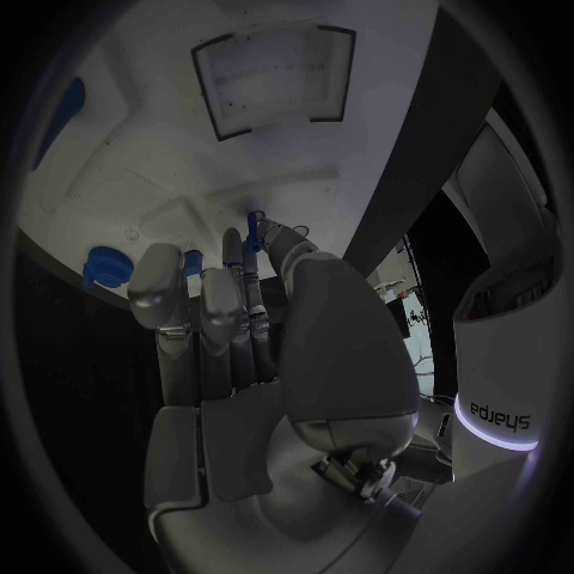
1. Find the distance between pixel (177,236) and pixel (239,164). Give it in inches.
3 inches or so.
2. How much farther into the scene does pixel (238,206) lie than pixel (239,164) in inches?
About 1 inch further away.
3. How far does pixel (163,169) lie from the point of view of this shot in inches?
Close to 3 inches.
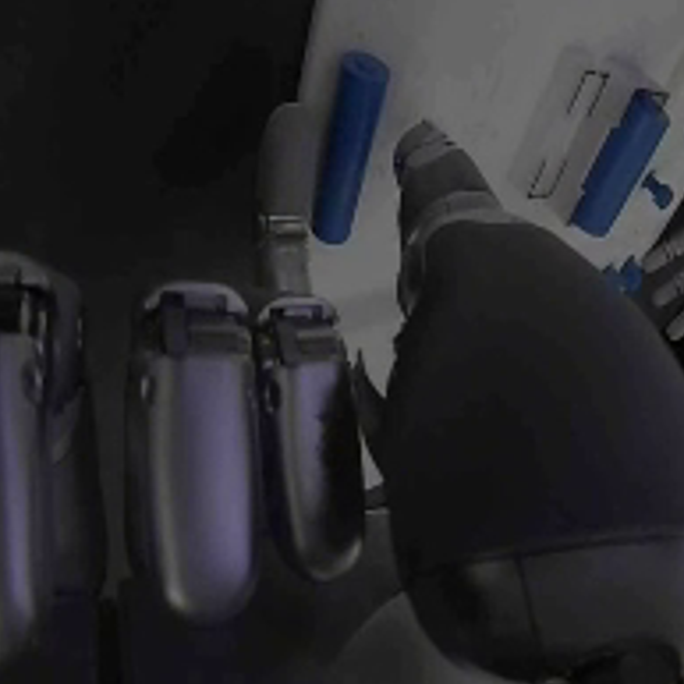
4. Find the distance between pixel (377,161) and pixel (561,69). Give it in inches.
4 inches or so.
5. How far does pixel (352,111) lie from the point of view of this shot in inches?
Close to 5 inches.
